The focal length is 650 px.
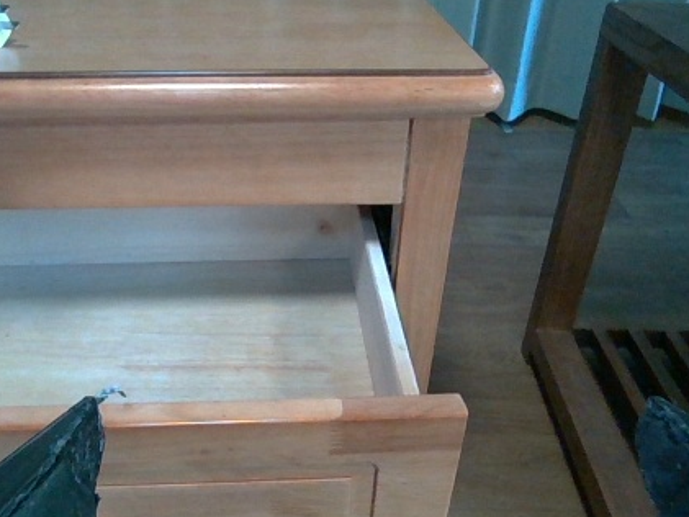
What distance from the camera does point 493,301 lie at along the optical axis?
41.55 inches

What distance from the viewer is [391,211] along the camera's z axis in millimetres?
478

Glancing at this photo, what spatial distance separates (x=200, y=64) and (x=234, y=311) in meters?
0.203

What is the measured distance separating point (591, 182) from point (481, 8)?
0.910m

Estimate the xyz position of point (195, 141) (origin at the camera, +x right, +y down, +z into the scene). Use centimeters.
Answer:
(-9.2, -7.2, 40.0)

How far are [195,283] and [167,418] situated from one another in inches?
10.62

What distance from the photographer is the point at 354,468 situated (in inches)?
12.03

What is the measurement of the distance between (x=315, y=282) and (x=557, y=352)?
0.442 m

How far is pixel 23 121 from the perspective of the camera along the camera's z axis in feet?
1.233

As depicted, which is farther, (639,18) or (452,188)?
(639,18)

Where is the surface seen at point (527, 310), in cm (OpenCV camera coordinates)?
(28.7, 8.1, 104.1)

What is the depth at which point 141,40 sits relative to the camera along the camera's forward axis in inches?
17.03

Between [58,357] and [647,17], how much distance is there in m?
0.616

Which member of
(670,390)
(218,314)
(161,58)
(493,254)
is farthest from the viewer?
(493,254)

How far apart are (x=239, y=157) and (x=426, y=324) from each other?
198 mm

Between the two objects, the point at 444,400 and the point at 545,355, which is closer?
the point at 444,400

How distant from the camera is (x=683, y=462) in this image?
0.299ft

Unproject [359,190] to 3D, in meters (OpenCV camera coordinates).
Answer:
(0.009, -0.045, 0.434)

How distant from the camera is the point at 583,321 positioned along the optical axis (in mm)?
935

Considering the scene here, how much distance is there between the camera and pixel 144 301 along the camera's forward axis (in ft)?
1.708

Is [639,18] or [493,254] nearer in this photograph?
[639,18]

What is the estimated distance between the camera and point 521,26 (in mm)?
1557

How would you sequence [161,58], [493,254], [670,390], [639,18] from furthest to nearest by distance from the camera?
[493,254] > [670,390] > [639,18] > [161,58]
